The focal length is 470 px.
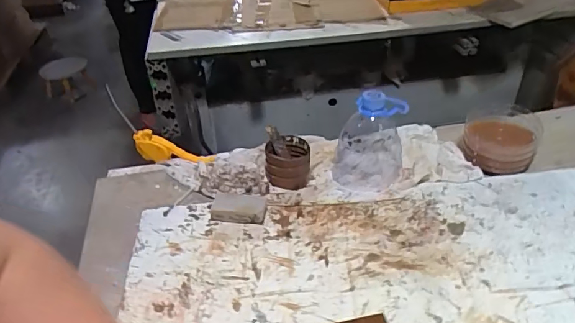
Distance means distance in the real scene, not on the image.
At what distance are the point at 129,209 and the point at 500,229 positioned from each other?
0.497 meters

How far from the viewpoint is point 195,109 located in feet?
5.661

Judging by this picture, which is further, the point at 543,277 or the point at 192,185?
the point at 192,185

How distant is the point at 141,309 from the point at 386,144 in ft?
1.315

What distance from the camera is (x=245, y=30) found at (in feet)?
4.256

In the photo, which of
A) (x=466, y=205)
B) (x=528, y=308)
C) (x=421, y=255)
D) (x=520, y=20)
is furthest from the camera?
(x=520, y=20)

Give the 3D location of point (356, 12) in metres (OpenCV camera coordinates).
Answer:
(0.214, -0.463, 1.459)

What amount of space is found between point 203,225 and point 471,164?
388 millimetres

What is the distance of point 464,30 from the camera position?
133.1cm

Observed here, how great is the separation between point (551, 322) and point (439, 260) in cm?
12.6

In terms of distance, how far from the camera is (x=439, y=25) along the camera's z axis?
1.304m

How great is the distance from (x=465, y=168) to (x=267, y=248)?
311 millimetres

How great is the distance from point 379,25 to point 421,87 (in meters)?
0.657

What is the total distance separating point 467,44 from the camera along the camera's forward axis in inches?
54.52

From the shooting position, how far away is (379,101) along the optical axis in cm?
63.4

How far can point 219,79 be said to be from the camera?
170.1cm

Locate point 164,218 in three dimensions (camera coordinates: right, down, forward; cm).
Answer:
(-16.7, 7.8, 64.0)

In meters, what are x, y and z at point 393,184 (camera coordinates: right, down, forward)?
(0.151, 0.032, 0.667)

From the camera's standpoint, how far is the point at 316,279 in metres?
0.541

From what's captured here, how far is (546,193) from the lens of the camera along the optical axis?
634 millimetres

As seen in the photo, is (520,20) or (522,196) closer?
(522,196)

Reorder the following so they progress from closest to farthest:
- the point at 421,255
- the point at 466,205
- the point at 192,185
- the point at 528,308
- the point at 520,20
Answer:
the point at 528,308, the point at 421,255, the point at 466,205, the point at 192,185, the point at 520,20
